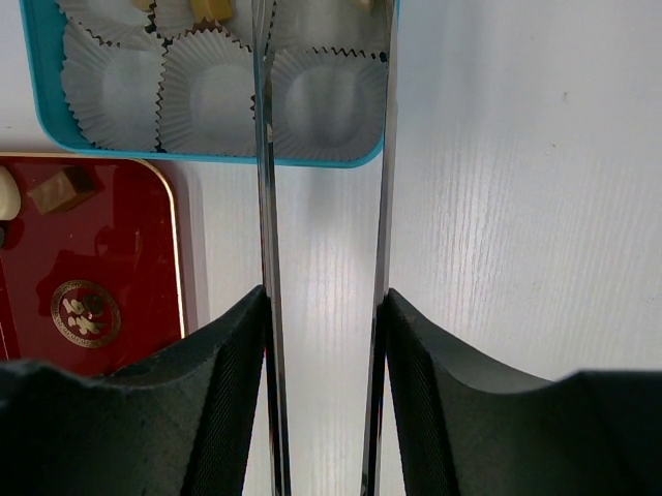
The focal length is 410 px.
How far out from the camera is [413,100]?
0.245 metres

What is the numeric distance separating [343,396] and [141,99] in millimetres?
247

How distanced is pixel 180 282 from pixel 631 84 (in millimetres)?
307

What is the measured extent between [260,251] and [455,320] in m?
0.143

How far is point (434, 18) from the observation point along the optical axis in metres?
0.233

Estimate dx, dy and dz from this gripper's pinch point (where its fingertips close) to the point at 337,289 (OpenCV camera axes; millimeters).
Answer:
(6, 11, 132)

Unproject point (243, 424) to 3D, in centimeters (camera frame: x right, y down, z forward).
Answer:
(-2.2, 4.4, 10.0)

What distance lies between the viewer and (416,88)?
24.3cm

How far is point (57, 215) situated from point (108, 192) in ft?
0.143

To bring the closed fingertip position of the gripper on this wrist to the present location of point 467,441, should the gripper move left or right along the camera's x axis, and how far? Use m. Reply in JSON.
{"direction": "right", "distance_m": 0.023}

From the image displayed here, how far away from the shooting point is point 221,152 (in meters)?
0.256

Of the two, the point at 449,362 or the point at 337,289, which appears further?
the point at 337,289

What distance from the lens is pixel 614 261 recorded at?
0.260 meters

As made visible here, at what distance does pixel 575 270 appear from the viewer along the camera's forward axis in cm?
26.4

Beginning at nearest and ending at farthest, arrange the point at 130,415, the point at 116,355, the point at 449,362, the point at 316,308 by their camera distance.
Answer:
the point at 130,415 < the point at 449,362 < the point at 316,308 < the point at 116,355

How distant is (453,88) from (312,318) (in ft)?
0.578

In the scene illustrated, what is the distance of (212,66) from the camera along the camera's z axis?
0.245m

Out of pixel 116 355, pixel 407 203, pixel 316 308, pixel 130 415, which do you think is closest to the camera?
pixel 130 415

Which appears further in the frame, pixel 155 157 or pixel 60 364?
pixel 60 364

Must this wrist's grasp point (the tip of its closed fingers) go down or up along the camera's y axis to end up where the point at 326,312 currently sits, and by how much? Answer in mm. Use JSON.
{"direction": "down", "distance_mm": 28}

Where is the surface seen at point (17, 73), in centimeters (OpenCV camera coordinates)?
(-20.5, -11.3, 26.0)

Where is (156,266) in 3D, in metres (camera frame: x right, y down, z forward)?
(-0.124, 0.013, 0.285)

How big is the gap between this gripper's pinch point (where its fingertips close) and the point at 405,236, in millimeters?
131

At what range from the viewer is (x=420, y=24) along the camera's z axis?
0.234 metres

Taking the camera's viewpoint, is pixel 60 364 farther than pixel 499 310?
Yes

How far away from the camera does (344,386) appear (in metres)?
0.300

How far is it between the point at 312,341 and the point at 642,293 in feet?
0.735
